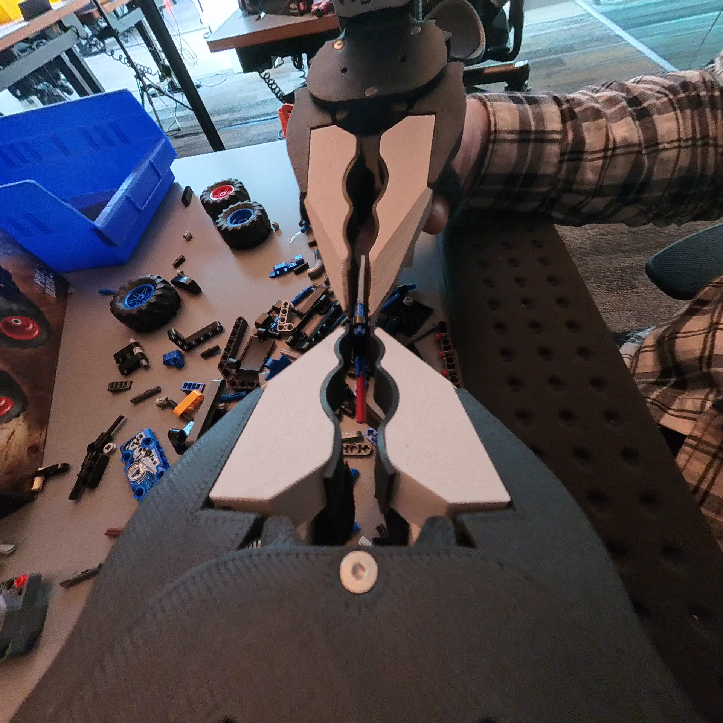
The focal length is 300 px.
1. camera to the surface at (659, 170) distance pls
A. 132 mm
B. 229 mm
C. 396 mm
B.
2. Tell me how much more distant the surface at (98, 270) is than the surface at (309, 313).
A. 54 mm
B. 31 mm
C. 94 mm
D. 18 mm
C.
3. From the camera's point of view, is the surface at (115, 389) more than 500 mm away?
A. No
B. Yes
A.
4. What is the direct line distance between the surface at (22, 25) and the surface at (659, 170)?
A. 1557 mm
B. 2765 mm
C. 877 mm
B.
